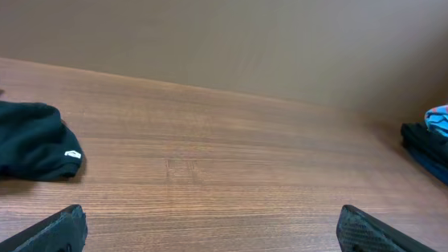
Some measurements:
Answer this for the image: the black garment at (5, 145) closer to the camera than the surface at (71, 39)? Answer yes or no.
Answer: yes
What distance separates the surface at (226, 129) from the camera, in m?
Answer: 0.501 meters
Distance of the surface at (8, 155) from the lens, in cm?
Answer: 25.7 centimeters
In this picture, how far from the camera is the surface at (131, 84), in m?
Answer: 0.546 meters
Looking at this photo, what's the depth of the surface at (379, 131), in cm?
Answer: 72.5 centimeters
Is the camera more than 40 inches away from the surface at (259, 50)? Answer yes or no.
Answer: no
